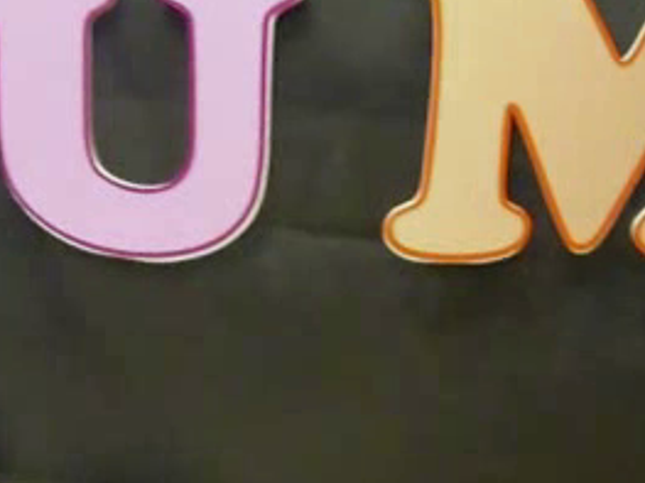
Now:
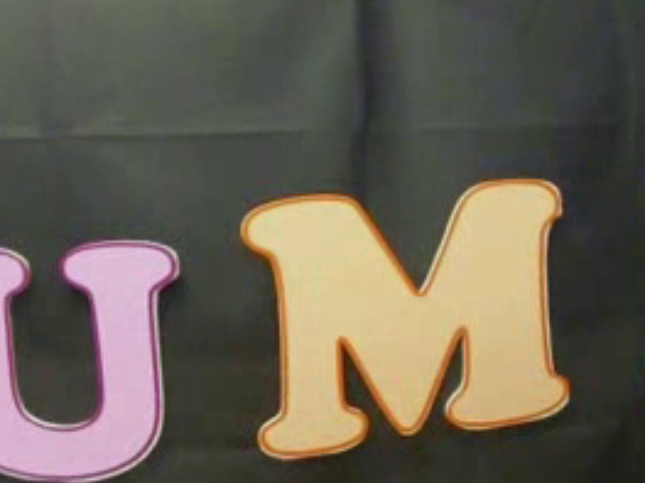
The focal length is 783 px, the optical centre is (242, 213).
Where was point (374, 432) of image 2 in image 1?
[535, 242]
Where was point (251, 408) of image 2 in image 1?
[380, 185]
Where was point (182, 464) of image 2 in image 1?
[282, 251]
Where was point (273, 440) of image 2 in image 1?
[403, 233]
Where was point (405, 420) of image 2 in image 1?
[579, 233]
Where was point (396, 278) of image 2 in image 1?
[593, 35]
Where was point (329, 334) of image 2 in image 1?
[496, 97]
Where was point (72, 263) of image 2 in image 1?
out of view
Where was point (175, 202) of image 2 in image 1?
out of view
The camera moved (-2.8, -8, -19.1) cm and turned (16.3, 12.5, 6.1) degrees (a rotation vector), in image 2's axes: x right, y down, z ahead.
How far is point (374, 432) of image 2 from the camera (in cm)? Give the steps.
Match in image 1: (535, 242)
Lens distortion: too large to triangulate
Estimated depth ≈ 80.4 cm
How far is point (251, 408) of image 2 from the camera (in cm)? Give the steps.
Match in image 1: (380, 185)
Lens distortion: too large to triangulate
Estimated depth ≈ 81.1 cm
